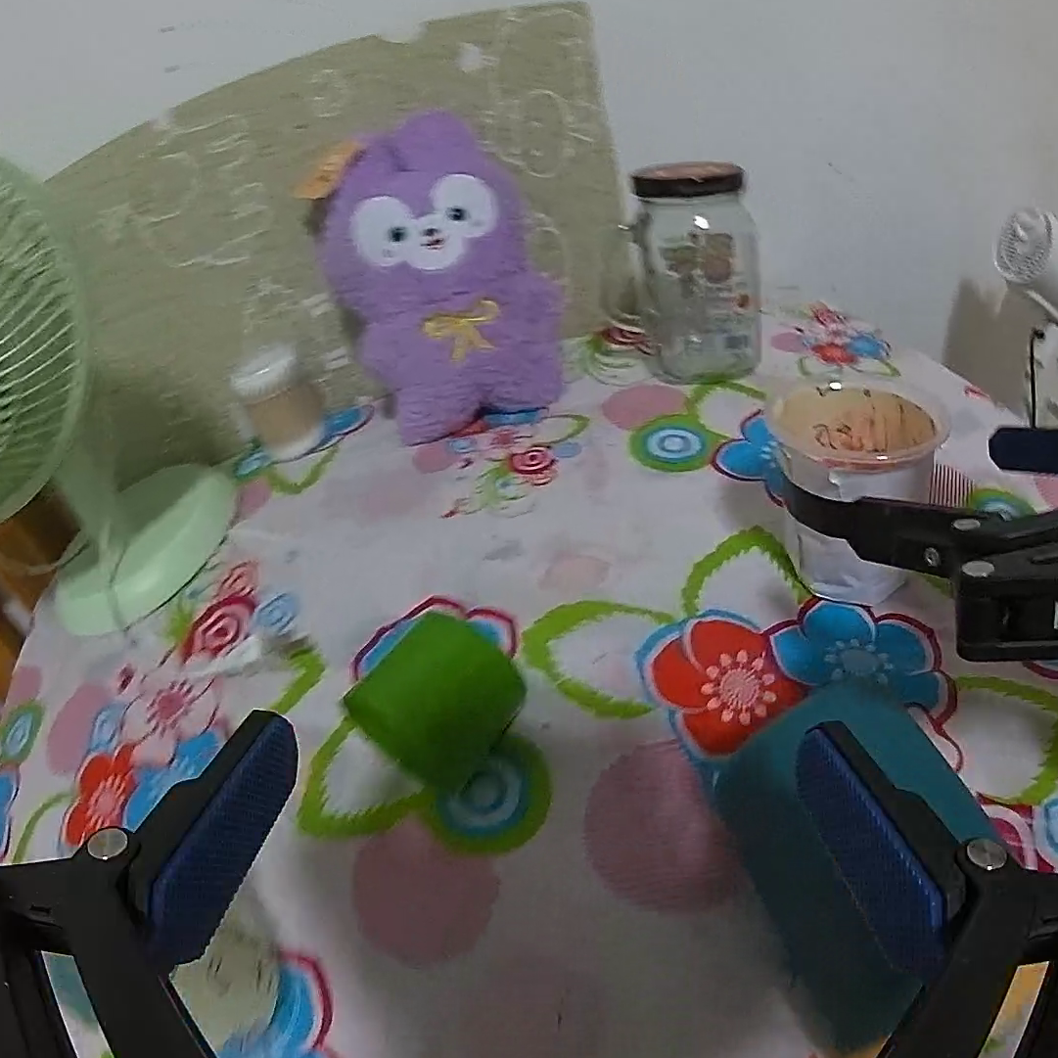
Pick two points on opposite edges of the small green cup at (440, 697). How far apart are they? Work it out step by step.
Real size ≈ 4.8 cm
Opposite edges: (390, 651), (493, 747)
Size in the image = √((493 - 390)² + (747 - 651)²) = 141 px
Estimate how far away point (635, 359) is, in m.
0.427
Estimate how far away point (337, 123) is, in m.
0.329
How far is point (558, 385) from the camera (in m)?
0.397
